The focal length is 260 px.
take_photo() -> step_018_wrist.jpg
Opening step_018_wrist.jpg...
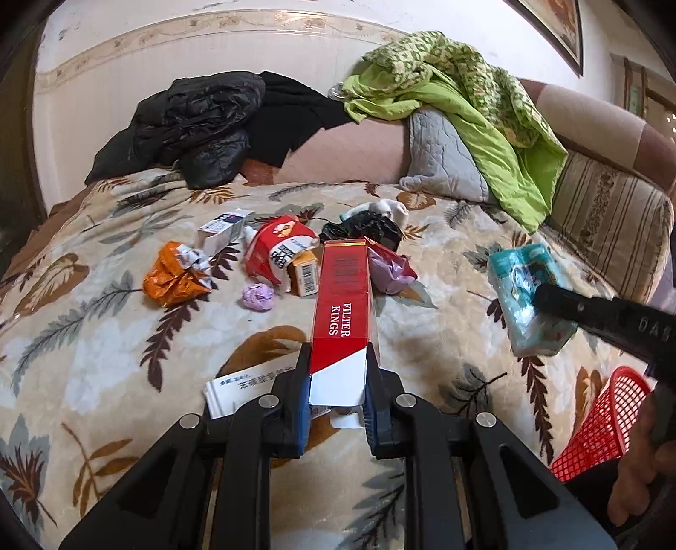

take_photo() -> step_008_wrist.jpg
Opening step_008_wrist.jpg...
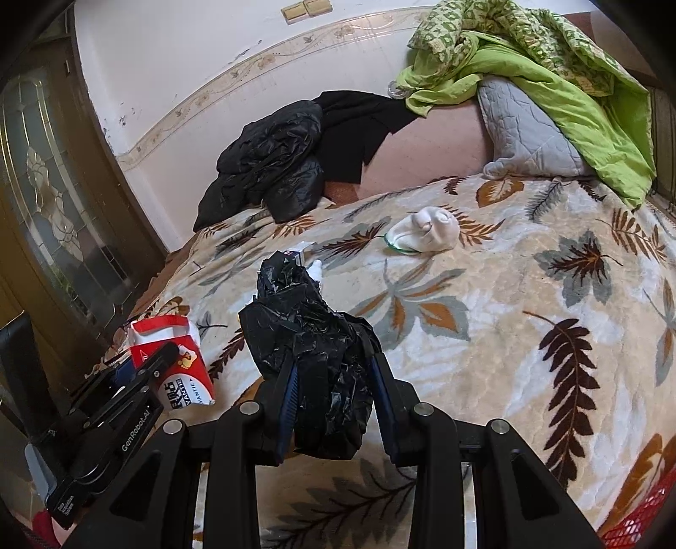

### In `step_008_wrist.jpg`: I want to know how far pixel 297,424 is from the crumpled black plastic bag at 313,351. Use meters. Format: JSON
{"result_m": 0.035}

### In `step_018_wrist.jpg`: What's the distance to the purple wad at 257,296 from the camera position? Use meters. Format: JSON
{"result_m": 0.245}

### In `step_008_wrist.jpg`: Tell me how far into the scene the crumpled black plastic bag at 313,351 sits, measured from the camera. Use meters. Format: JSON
{"result_m": 0.110}

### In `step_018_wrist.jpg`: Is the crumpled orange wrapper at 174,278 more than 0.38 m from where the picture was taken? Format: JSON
{"result": false}

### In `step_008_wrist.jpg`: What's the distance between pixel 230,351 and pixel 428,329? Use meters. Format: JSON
{"result_m": 0.250}

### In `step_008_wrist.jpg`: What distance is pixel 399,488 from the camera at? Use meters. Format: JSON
{"result_m": 0.139}

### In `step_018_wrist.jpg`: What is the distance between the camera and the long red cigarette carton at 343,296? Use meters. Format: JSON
{"result_m": 0.117}

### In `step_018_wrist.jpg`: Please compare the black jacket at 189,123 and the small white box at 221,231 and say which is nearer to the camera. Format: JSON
{"result": "small white box"}

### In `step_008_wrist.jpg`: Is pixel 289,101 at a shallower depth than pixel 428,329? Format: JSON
{"result": false}

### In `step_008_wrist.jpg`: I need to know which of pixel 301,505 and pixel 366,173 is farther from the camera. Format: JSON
{"result": "pixel 366,173"}

